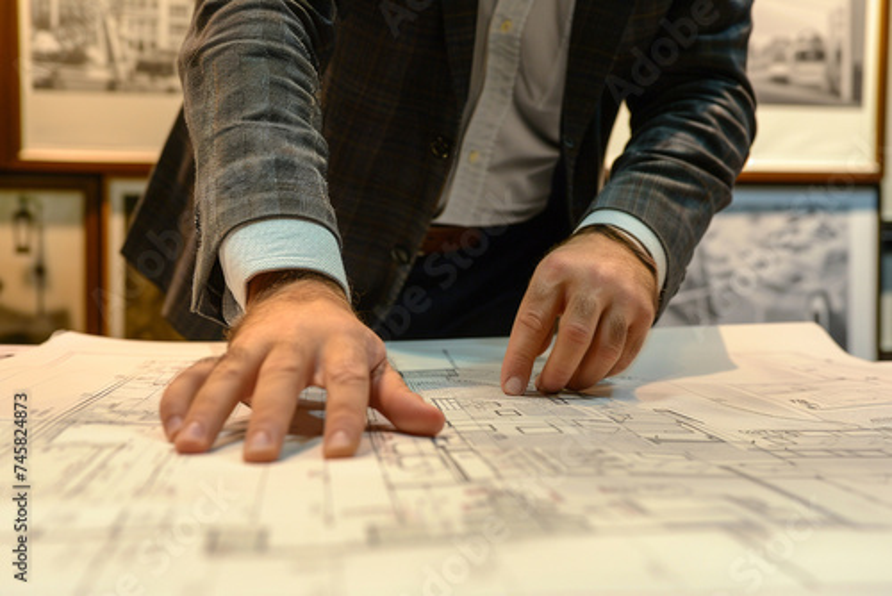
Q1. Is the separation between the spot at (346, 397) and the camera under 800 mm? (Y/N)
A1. Y

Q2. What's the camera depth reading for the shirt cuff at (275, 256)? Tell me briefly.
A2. Maybe 699 mm.

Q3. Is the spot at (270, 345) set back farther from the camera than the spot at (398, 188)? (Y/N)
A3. N

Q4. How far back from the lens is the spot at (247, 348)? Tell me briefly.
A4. About 630 mm from the camera.

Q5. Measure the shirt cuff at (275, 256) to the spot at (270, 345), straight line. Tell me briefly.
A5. 86 mm

